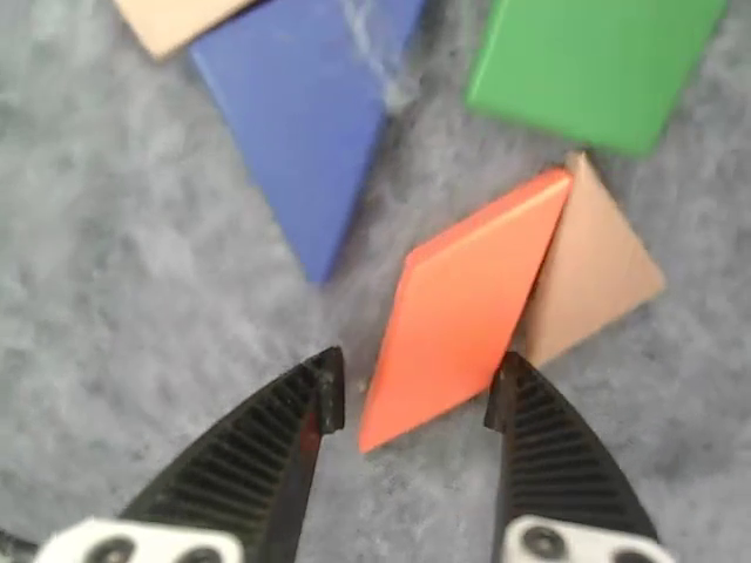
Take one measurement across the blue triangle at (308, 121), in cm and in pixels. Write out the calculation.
Physical size ≈ 3.2 cm
Opposite edges: (209, 89), (376, 143)
Size in the image = √((376 - 209)² + (143 - 89)²) = 176 px
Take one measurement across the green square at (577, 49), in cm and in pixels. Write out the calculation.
Physical size ≈ 3.8 cm
Opposite edges: (488, 24), (685, 80)
Size in the image = √((685 - 488)² + (80 - 24)²) = 205 px
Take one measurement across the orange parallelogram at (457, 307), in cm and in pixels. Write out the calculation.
Physical size ≈ 2.8 cm
Opposite edges: (398, 284), (513, 330)
Size in the image = √((513 - 398)² + (330 - 284)²) = 124 px
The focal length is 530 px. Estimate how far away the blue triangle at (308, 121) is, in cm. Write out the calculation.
Depth = focal length × physical size / size in the image = 530 × 3.2 / 176 = 9.6 cm
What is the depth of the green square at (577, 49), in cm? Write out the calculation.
Depth = focal length × physical size / size in the image = 530 × 3.8 / 205 = 9.8 cm
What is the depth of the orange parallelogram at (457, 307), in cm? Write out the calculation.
Depth = focal length × physical size / size in the image = 530 × 2.8 / 124 = 12.0 cm
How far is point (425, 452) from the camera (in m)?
0.141
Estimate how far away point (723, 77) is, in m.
0.104
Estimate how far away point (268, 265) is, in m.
0.118
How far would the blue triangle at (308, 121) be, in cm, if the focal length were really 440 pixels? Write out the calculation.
Depth = focal length × physical size / size in the image = 440 × 3.2 / 176 = 8.0 cm
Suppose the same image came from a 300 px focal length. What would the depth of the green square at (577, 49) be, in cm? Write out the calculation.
Depth = focal length × physical size / size in the image = 300 × 3.8 / 205 = 5.6 cm
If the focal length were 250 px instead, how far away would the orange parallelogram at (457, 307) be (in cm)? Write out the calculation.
Depth = focal length × physical size / size in the image = 250 × 2.8 / 124 = 5.6 cm
